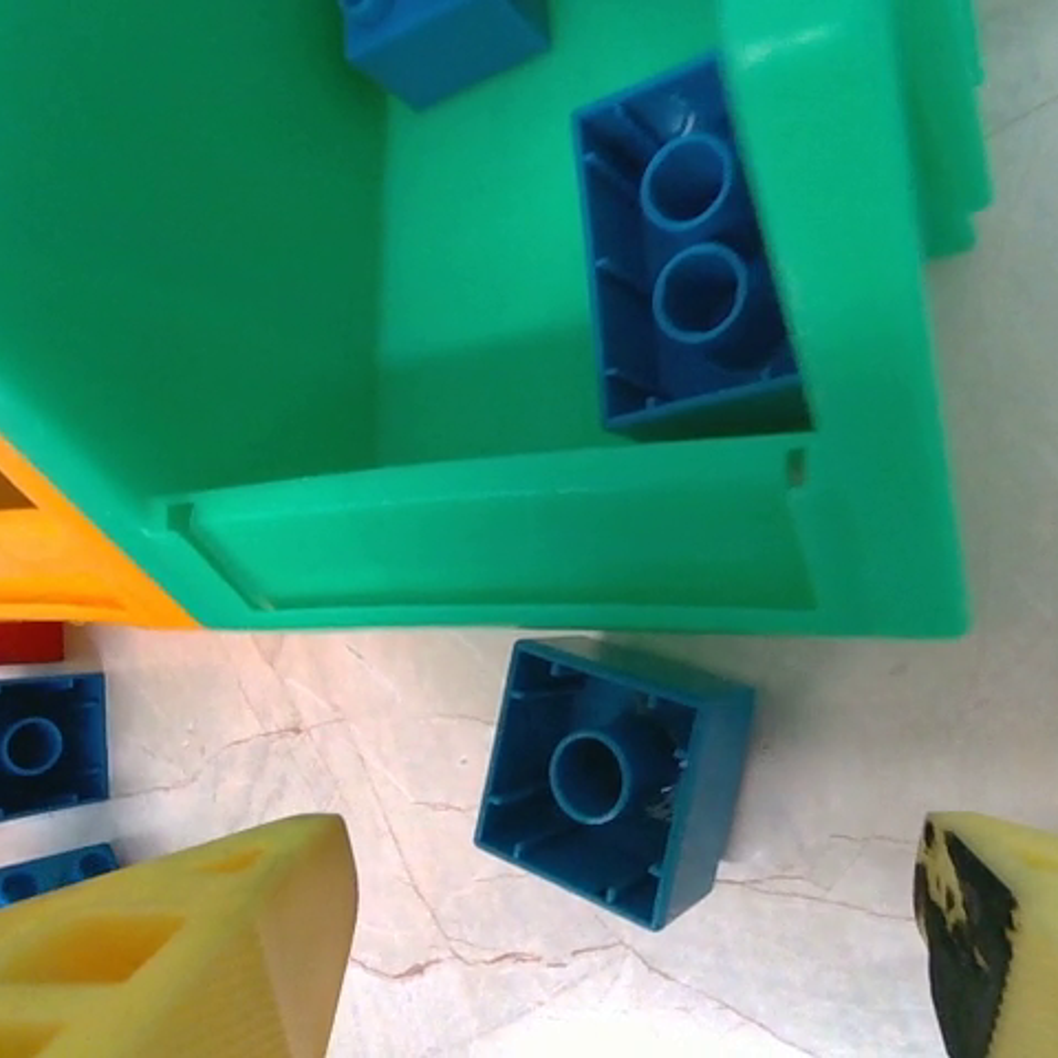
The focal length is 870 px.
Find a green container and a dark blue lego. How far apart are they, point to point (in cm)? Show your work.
Green container: pixel (265, 307), depth ≈ 14.5 cm
Dark blue lego: pixel (422, 49), depth ≈ 15.3 cm
Difference across the image ≈ 5.4 cm
Depth difference = 15.3 − 14.5 = 0.8 cm
Total distance = √(difference across the image² + depth difference²) = √(5.4² + 0.8²) = 5.5 cm
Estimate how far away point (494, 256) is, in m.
0.157
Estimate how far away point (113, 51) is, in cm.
12.4
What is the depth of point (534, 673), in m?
0.129
